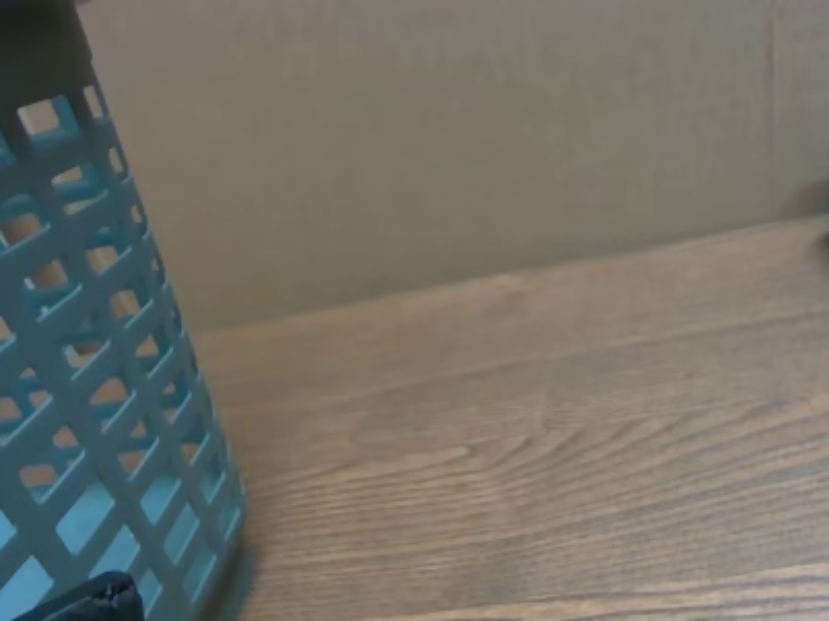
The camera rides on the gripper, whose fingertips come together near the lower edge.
Input: How far away is the grey basket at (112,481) from the hand's fingertips?
Output: 211 mm.
